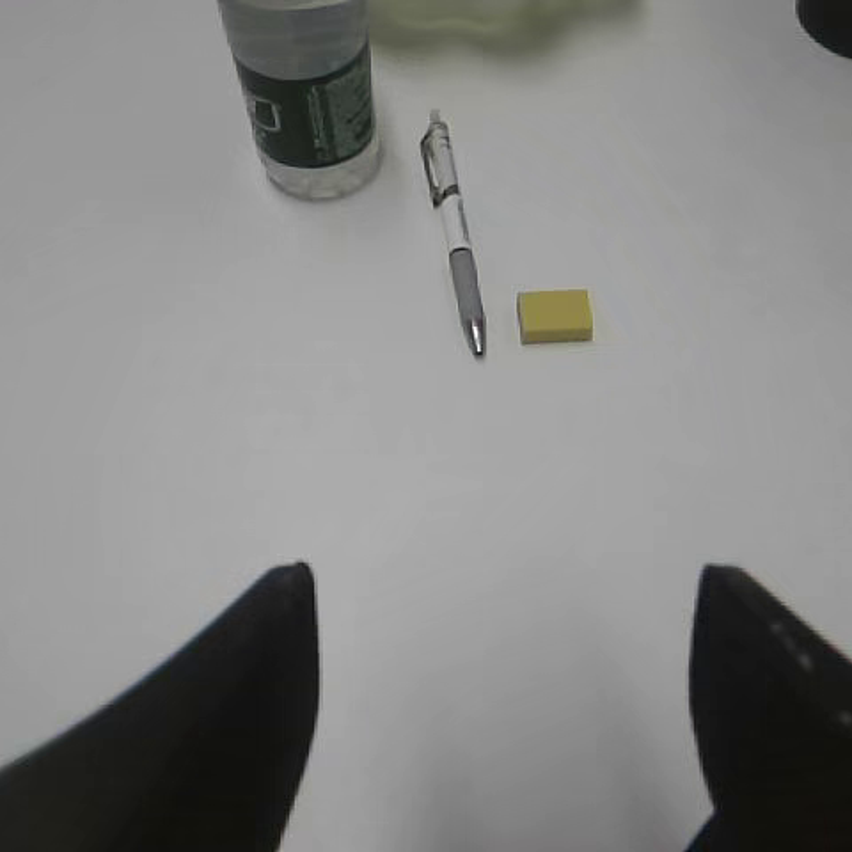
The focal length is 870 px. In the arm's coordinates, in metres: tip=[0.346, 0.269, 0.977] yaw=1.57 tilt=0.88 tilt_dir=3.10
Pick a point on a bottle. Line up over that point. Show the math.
Bottle: pixel (299, 52)
Spot straight below the gripper: (464, 782)
Offset right in the picture ≈ -0.072 m
Offset up in the picture ≈ 0.259 m
Picture right, in the arm's axes = (cos(yaw), sin(yaw)) = (cos(1.57), sin(1.57)) = (0.001, 1.000)
Picture up, in the arm's axes = (-sin(yaw), cos(yaw)) = (-1.000, 0.001)
Move = offset right × picture right + offset up × picture up = -0.072 × (0.001, 1.000) + 0.259 × (-1.000, 0.001) = (-0.259, -0.072) m
Target = tip + move = (0.346, 0.269) + (-0.259, -0.072) = (0.087, 0.197) m
Distance to move = √((-0.259)² + (-0.072)²) = 0.269 m
Lined up before moving (within 0.02 m)? 0.269 ≥ 0.02, so no
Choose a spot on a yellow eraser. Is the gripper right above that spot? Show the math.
Yellow eraser: pixel (551, 315)
Spot straight below the gripper: (464, 782)
Offset right in the picture ≈ 0.035 m
Offset up in the picture ≈ 0.188 m
Picture right, in the arm's axes = (cos(yaw), sin(yaw)) = (cos(1.57), sin(1.57)) = (0.001, 1.000)
Picture up, in the arm's axes = (-sin(yaw), cos(yaw)) = (-1.000, 0.001)
Move = offset right × picture right + offset up × picture up = 0.035 × (0.001, 1.000) + 0.188 × (-1.000, 0.001) = (-0.188, 0.035) m
Target = tip + move = (0.346, 0.269) + (-0.188, 0.035) = (0.158, 0.304) m
Distance to move = √((-0.188)² + 0.035²) = 0.191 m
Lined up (within 0.02 m)? 0.191 ≥ 0.02, so no
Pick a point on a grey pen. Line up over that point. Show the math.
Grey pen: pixel (437, 155)
Spot straight below the gripper: (464, 782)
Offset right in the picture ≈ -0.018 m
Offset up in the picture ≈ 0.284 m
Picture right, in the arm's axes = (cos(yaw), sin(yaw)) = (cos(1.57), sin(1.57)) = (0.001, 1.000)
Picture up, in the arm's axes = (-sin(yaw), cos(yaw)) = (-1.000, 0.001)
Move = offset right × picture right + offset up × picture up = -0.018 × (0.001, 1.000) + 0.284 × (-1.000, 0.001) = (-0.284, -0.018) m
Target = tip + move = (0.346, 0.269) + (-0.284, -0.018) = (0.062, 0.251) m
Distance to move = √((-0.284)² + (-0.018)²) = 0.285 m
Lined up before moving (within 0.02 m)? 0.285 ≥ 0.02, so no
